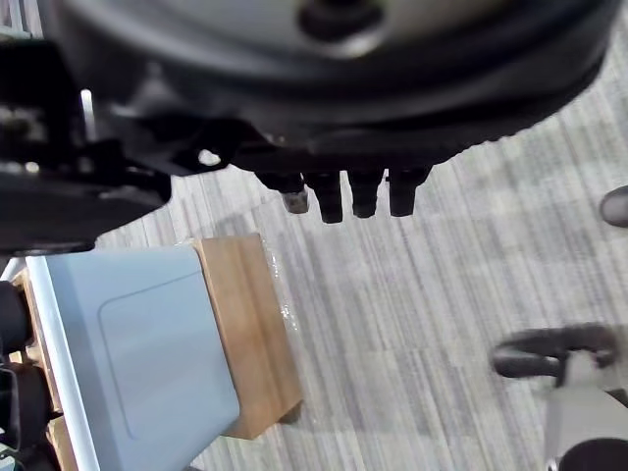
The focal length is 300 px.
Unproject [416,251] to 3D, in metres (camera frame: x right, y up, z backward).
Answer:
(0.224, -0.023, -0.697)

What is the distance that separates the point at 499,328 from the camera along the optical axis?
0.62 meters

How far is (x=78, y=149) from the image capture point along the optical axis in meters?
0.06

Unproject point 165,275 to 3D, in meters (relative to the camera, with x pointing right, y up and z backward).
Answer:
(-0.388, -0.083, -0.742)

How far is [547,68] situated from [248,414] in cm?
95.7

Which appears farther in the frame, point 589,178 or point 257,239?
point 257,239

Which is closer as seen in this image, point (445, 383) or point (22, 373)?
point (22, 373)

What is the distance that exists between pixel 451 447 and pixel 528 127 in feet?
2.86

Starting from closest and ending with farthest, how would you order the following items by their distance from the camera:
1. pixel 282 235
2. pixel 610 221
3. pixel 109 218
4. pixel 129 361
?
pixel 109 218
pixel 610 221
pixel 129 361
pixel 282 235

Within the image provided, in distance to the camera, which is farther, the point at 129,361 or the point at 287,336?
the point at 287,336

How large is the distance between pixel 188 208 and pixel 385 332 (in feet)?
2.88

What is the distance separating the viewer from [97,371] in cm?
56.7

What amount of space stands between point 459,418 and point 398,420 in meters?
0.16

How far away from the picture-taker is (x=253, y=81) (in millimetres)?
51

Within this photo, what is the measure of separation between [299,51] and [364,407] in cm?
94.7

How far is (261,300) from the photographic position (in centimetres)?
95.7

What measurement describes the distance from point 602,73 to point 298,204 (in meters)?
0.65

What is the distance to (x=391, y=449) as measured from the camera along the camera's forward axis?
81.3 cm

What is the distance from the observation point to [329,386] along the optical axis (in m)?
0.91

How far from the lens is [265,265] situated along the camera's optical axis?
1.00 meters

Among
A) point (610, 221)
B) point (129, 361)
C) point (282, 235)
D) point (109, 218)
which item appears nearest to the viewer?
point (109, 218)

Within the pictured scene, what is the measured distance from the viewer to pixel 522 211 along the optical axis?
57.4 centimetres

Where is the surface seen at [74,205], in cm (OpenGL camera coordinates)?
(-5.6, 0.8, -6.7)
